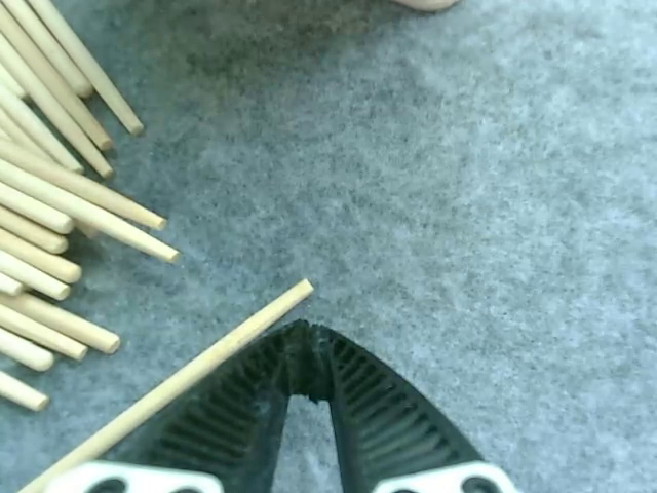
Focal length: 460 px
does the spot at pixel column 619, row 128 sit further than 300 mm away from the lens No.
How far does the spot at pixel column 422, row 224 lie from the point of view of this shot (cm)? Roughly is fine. 15
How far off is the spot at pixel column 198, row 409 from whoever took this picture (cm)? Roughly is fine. 9
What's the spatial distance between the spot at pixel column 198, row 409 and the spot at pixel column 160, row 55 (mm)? 117
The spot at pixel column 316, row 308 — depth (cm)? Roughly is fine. 14
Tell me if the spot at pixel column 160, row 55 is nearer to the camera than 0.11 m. No.
